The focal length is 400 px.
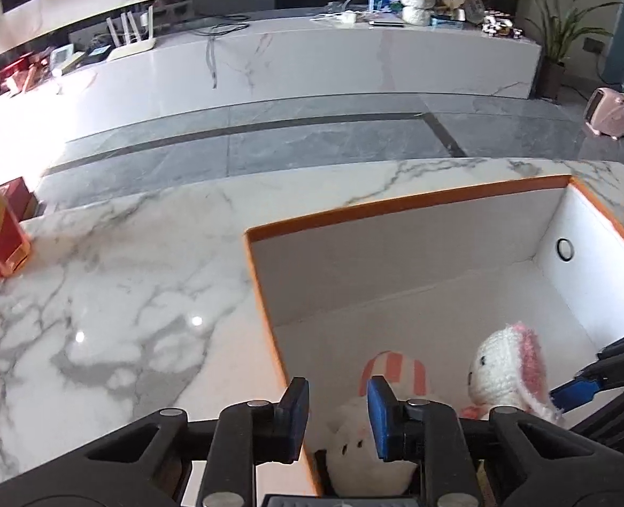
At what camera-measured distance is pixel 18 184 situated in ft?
2.40

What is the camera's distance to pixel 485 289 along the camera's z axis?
1.183 ft

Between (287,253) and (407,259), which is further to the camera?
(407,259)

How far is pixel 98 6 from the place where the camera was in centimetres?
132.5

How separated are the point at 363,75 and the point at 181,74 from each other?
751 mm

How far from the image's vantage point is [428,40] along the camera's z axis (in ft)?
4.83

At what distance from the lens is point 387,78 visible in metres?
1.59

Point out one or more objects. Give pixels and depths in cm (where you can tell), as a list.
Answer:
- striped hat (394, 369)
- marble table (100, 308): 36.3 cm

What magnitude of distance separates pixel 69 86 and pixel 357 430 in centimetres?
173.6

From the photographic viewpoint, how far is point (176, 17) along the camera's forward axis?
1.45m

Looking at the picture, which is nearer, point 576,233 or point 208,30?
point 576,233

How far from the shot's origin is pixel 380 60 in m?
1.52

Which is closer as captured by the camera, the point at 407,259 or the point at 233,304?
the point at 407,259

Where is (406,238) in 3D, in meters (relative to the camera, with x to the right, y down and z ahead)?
(0.074, -0.012, 0.306)

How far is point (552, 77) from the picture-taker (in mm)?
1620

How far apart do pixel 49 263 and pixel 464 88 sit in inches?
70.08

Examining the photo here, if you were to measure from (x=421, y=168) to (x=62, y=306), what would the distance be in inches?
18.49

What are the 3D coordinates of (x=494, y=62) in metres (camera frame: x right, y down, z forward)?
(0.817, -0.903, 1.551)
